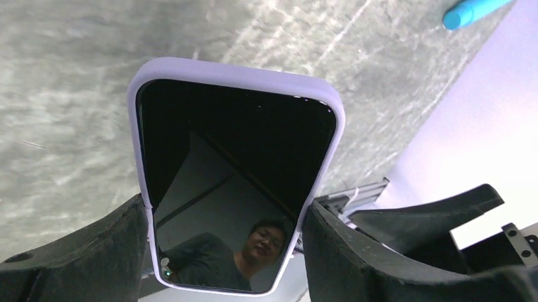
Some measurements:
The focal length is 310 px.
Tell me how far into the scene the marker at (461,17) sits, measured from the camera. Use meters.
0.401 m

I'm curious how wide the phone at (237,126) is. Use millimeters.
72 mm

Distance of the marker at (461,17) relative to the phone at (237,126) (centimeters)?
45.2 cm

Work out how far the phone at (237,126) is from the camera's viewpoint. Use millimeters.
110 mm

